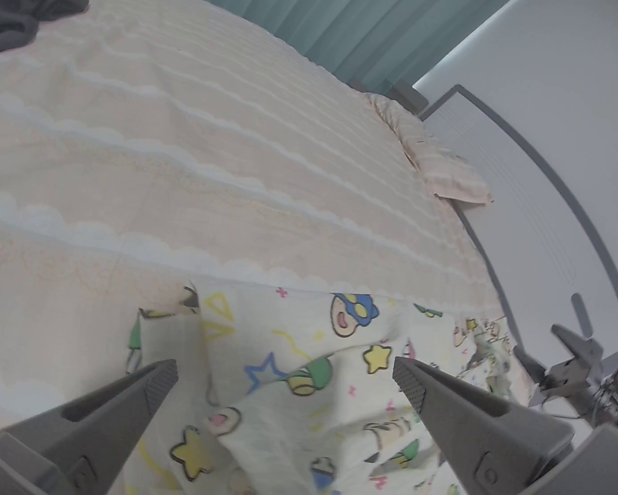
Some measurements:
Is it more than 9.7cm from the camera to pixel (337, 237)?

yep

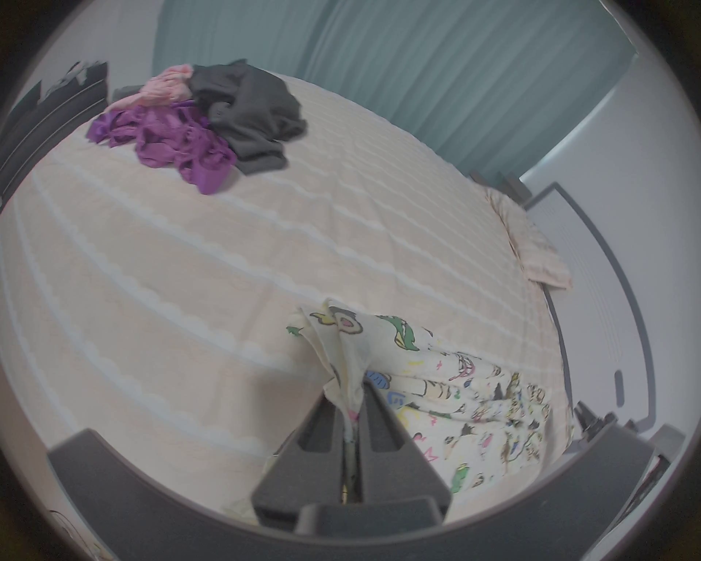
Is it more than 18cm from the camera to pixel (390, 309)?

yep

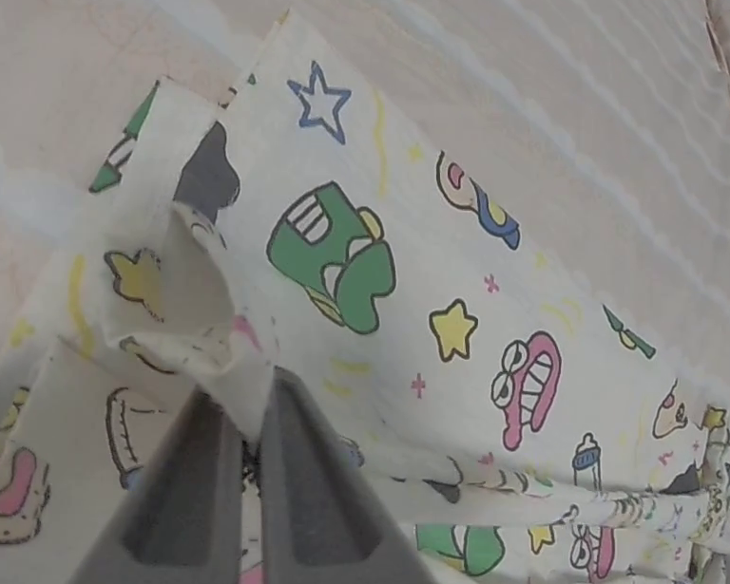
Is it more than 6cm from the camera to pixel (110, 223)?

yep

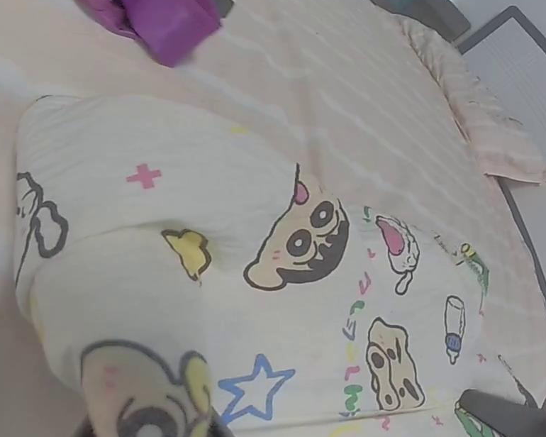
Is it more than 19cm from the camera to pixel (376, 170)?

yep

